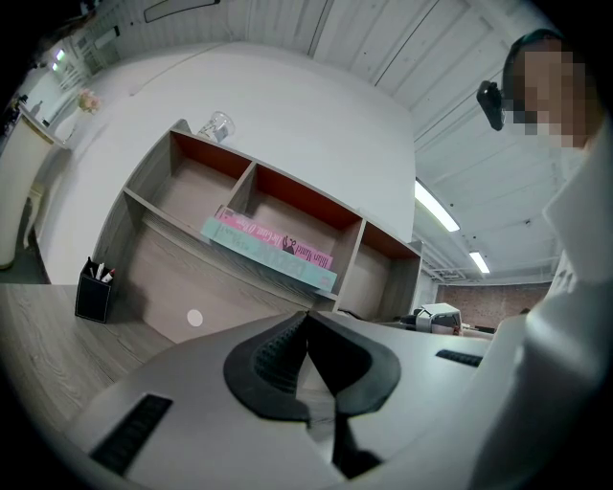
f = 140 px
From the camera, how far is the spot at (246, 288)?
14.6 inches
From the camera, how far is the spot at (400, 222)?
22.4 inches
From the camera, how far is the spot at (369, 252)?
19.5 inches
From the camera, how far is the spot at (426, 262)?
136.6 inches
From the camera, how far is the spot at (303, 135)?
20.2 inches
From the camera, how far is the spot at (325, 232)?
18.1 inches
